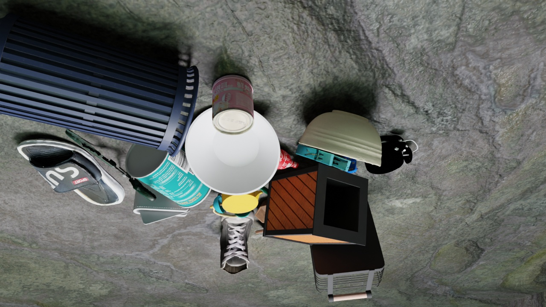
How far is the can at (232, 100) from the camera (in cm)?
63.1
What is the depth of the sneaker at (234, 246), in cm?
106.5
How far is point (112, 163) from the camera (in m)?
0.715
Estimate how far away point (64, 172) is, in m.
0.772
